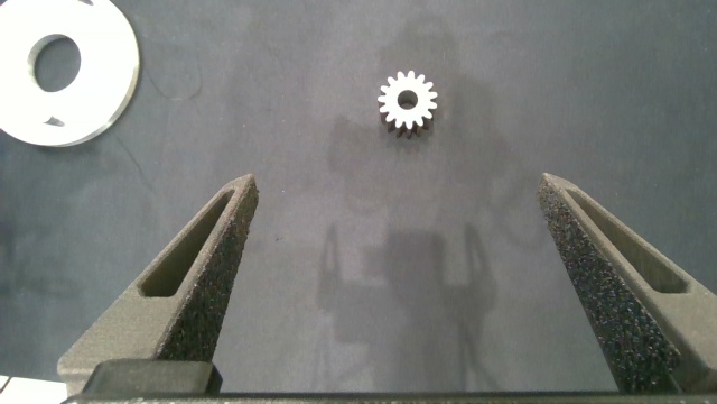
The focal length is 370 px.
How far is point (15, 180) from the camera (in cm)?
30.3
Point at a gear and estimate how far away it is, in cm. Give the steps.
Location: (407, 104)
Opposite edges: (387, 85), (427, 121)
Size in the image = sqrt((427 - 387)^2 + (121 - 85)^2) = 54 px
True size: about 3.8 cm
Distance = focal length * true size / size in the image = 370 * 3.8 / 54 = 26.0 cm
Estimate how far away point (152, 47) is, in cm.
30.1
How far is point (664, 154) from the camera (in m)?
0.264
